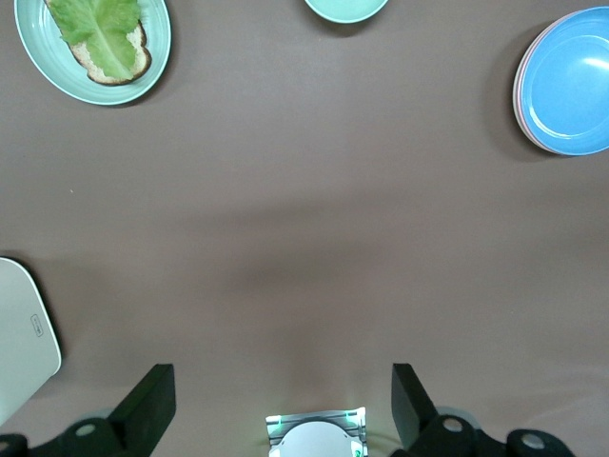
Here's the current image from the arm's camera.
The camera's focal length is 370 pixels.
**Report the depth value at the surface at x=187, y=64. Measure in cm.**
52.6 centimeters

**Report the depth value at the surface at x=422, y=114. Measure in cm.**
55.9 centimeters

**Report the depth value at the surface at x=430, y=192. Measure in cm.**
59.5 centimeters

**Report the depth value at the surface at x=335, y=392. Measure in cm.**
70.3 centimeters

